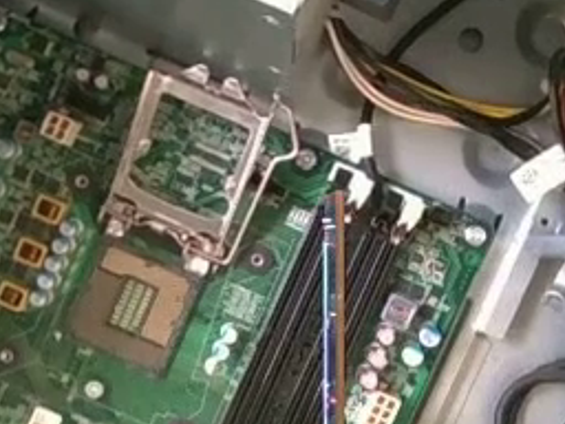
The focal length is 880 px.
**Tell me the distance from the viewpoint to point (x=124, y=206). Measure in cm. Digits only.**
33.8

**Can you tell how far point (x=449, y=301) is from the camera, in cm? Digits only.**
34.1

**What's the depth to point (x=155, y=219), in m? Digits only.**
0.338

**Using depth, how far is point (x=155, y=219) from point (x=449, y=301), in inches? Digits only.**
4.7

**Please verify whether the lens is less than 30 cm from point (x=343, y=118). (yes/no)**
No

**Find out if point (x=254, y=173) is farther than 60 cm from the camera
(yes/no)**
No

